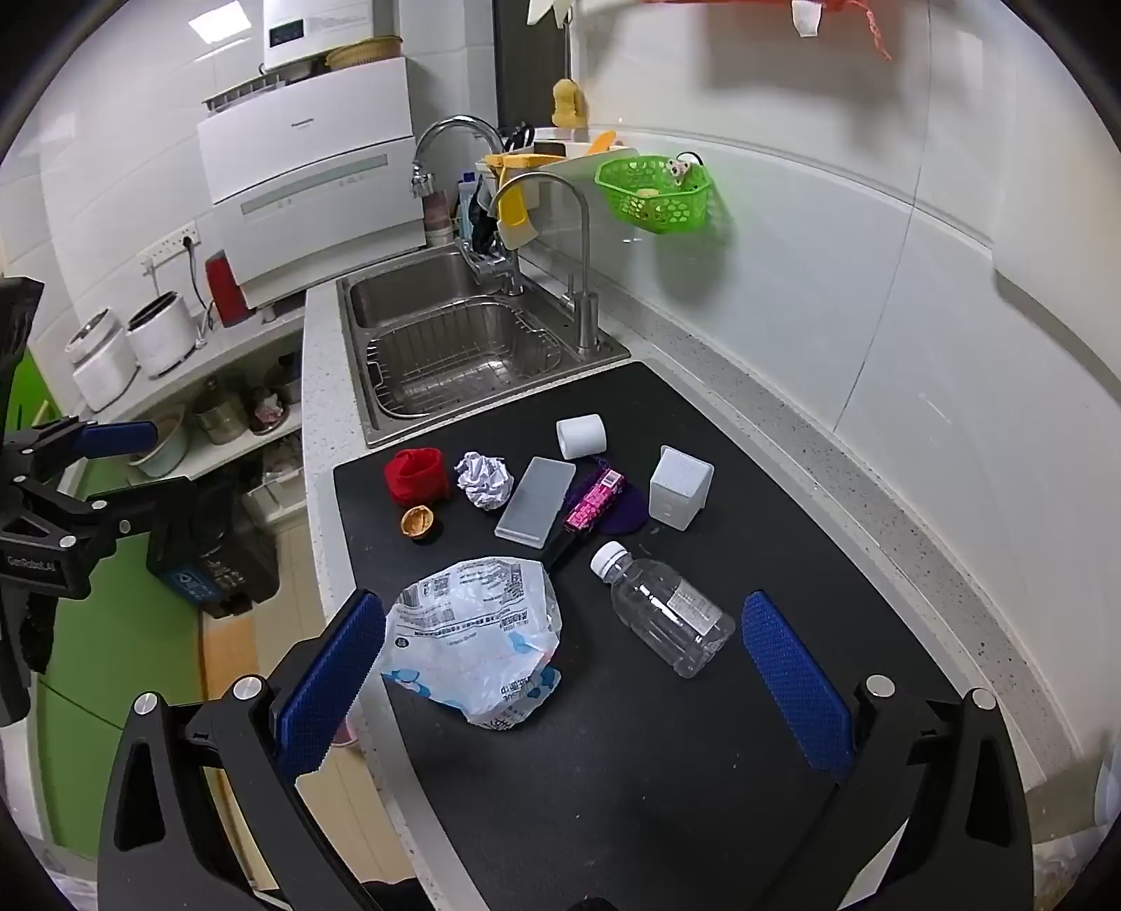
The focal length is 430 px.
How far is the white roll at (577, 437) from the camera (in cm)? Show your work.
Actual size ≈ 5.1 cm
Endpoints: (558, 441), (605, 432)
Apparent size = √((605 - 558)² + (441 - 432)²) = 48 px
Depth = focal length × actual size / apparent size = 430 × 5.1 / 48 = 45.7 cm
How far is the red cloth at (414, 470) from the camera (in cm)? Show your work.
Actual size ≈ 5.8 cm
Endpoints: (409, 448), (422, 504)
Apparent size = √((422 - 409)² + (504 - 448)²) = 57 px
Depth = focal length × actual size / apparent size = 430 × 5.8 / 57 = 43.8 cm
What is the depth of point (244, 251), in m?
0.75
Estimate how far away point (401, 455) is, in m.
0.42
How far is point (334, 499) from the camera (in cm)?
44.6
